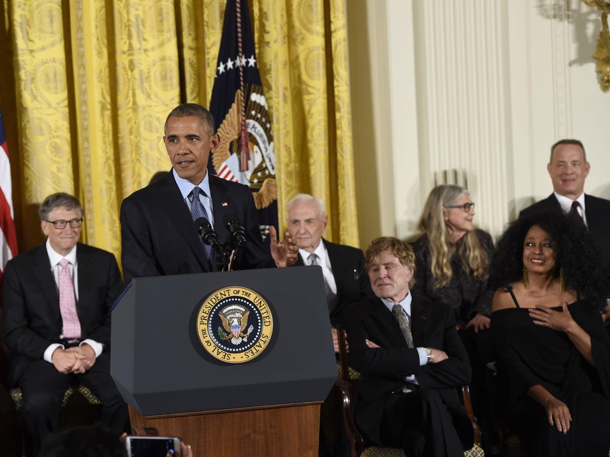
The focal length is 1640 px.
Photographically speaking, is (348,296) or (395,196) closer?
(348,296)

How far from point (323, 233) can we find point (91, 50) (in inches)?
82.5

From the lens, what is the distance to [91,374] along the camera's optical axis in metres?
9.41

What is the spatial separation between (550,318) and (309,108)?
163 inches

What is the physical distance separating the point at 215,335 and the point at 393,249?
388cm

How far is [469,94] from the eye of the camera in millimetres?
12188

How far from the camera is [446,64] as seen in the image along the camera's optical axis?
12.2 m

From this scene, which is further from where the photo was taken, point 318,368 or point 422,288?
point 422,288

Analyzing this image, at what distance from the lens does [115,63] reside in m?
11.8

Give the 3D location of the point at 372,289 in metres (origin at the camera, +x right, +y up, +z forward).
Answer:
(0.39, -0.35, 9.51)

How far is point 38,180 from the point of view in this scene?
36.8 feet

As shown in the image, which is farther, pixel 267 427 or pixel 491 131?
pixel 491 131

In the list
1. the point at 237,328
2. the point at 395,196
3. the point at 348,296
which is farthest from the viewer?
the point at 395,196

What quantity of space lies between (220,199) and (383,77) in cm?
643

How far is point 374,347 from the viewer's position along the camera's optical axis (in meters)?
8.17

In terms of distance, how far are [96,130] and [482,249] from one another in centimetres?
287

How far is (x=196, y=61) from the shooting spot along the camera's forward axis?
40.3 feet

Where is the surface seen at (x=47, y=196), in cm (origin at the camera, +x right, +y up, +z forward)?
(-169, 21, 1076)

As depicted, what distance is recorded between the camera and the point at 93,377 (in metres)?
9.38

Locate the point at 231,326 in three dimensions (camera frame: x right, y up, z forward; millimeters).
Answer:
(-210, -279, 4682)

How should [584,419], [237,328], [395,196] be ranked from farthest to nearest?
1. [395,196]
2. [584,419]
3. [237,328]

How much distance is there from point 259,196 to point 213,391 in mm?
6738

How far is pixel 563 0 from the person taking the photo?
12810mm
